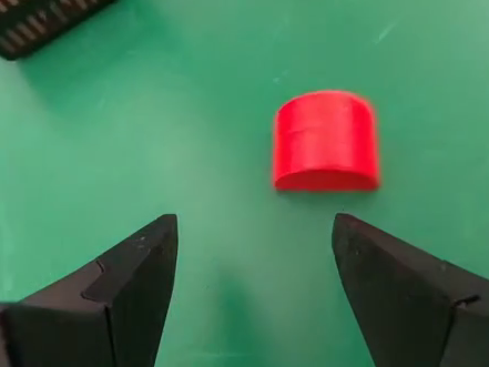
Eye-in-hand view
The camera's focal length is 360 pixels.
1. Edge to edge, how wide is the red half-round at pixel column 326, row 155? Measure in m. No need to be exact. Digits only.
0.04
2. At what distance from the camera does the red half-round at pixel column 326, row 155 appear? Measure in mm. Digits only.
117
